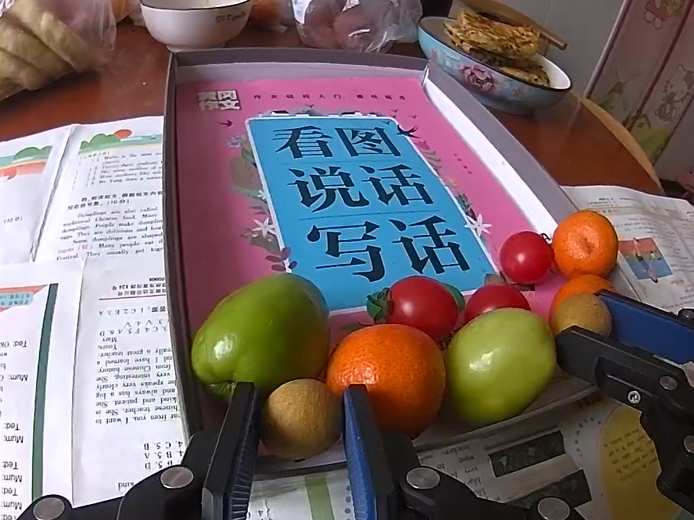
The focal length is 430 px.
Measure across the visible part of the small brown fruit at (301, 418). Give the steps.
Physical span ~ 2.4 cm
Edge pixels: (301, 378), (301, 460)
Span in the image = 460 - 378 = 82 px
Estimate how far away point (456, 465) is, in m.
0.16
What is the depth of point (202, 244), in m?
0.20
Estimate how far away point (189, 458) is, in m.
0.09
